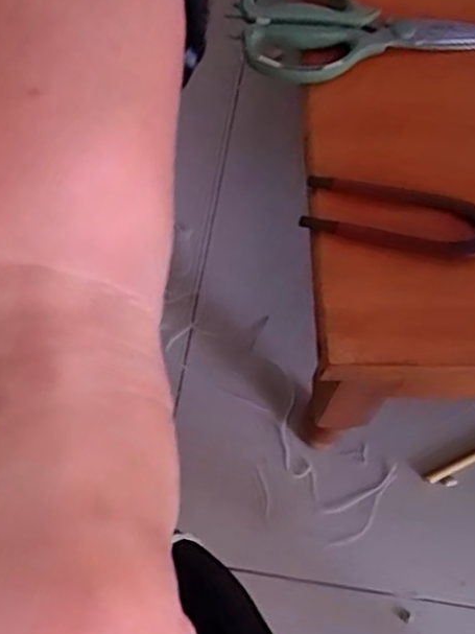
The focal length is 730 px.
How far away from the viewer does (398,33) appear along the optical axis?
0.534 meters

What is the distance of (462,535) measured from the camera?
618 millimetres

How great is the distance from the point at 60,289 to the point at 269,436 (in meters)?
0.555

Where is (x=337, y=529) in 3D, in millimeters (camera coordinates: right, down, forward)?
(87, 183, 618)

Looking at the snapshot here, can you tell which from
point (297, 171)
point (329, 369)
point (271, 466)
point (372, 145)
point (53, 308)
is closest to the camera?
point (53, 308)

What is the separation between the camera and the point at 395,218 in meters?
0.482

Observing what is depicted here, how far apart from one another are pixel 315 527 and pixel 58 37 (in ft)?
1.848

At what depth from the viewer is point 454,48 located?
0.546 meters

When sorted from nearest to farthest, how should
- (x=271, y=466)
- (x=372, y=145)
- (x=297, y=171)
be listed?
(x=372, y=145) < (x=297, y=171) < (x=271, y=466)

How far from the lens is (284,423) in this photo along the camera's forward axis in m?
0.650

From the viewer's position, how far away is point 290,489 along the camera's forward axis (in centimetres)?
63.0

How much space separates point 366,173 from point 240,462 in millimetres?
274

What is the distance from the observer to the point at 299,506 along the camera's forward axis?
2.048ft

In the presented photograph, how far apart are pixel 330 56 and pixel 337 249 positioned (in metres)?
0.151

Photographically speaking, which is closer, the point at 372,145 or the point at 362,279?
the point at 362,279

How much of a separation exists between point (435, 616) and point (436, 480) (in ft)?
0.372

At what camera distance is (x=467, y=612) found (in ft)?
1.938

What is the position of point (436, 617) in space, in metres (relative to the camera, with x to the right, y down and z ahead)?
(0.165, 0.249, 0.588)

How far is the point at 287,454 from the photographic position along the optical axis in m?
0.640

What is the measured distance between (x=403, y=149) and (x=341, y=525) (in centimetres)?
31.5

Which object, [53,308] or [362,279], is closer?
[53,308]

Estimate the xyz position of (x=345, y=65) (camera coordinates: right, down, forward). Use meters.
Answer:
(0.076, -0.178, 0.530)

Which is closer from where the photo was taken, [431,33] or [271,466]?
[431,33]
